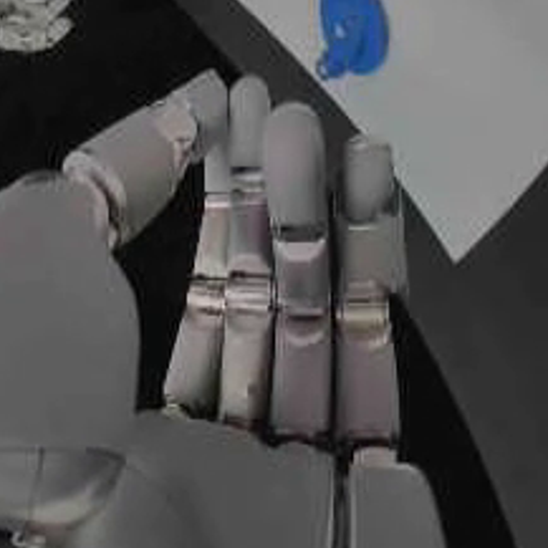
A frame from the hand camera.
Query: Identify whichever of the surface at 258,16 and the surface at 251,39 lies farther from the camera. Reply in plain English.
Result: The surface at 251,39 is deeper.
Query: What's the depth of the surface at 31,64 in this frame, in inches? Reply in plain English.
Result: It's about 32.7 in away.
Query: What is the distance between the camera and the surface at 412,51, in inches? Reply in plain English.
Result: The depth is 8.1 in.
Query: Judge whether the surface at 450,132 lies more than 19 in away from the camera.
Result: No.
Query: Camera distance of the surface at 291,82, in inches? Reply in plain English.
Result: About 14.9 in.
Query: I want to know how far the surface at 238,51 is from the camera. In inches, please. Reply in plain English.
Result: About 17.3 in from the camera.
